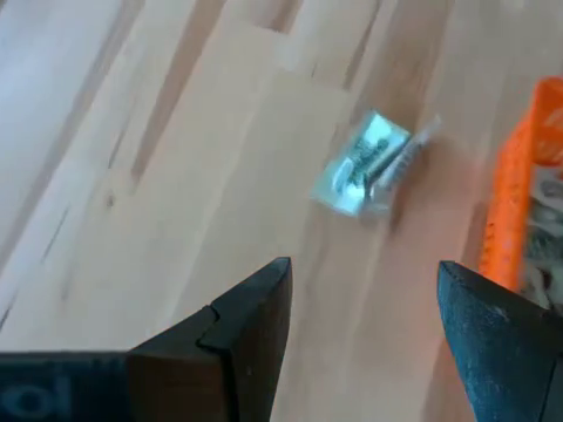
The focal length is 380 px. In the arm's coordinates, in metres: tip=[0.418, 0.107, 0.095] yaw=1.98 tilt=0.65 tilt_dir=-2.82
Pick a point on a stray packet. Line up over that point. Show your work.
Stray packet: pixel (367, 163)
Going straight down, the gripper lands at: (345, 303)
Gap right in the picture ≈ 0.013 m
Gap up in the picture ≈ 0.074 m
Picture right, in the arm's axes = (cos(yaw), sin(yaw)) = (cos(1.98), sin(1.98)) = (-0.398, 0.917)
Picture up, in the arm's axes = (-sin(yaw), cos(yaw)) = (-0.917, -0.398)
Move = gap right × picture right + gap up × picture up = 0.013 × (-0.398, 0.917) + 0.074 × (-0.917, -0.398) = (-0.073, -0.018) m
Target = tip + move = (0.418, 0.107) + (-0.073, -0.018) = (0.345, 0.089) m
Distance to move = √((-0.073)² + (-0.018)²) = 0.075 m
Lined up before moving (within 0.02 m)? 0.075 ≥ 0.02, so no
